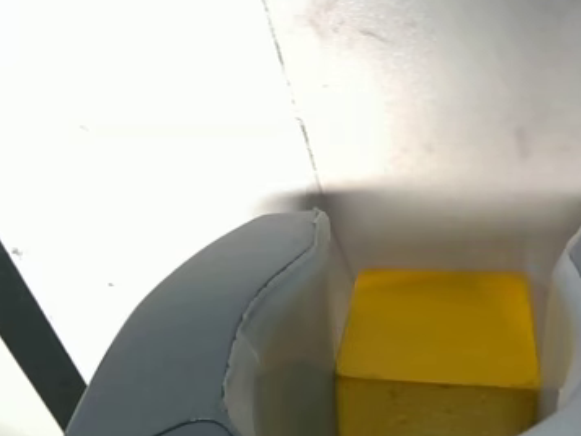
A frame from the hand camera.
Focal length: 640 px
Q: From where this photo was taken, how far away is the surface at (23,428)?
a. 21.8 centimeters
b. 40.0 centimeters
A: a
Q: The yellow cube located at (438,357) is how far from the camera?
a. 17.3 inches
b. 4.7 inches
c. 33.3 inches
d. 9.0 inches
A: b
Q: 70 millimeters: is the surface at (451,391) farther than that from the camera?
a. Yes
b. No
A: a
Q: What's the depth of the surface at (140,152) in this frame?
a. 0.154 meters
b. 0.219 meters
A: a
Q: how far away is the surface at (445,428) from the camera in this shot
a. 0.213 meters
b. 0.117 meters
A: b
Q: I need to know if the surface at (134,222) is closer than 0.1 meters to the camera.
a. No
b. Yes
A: a
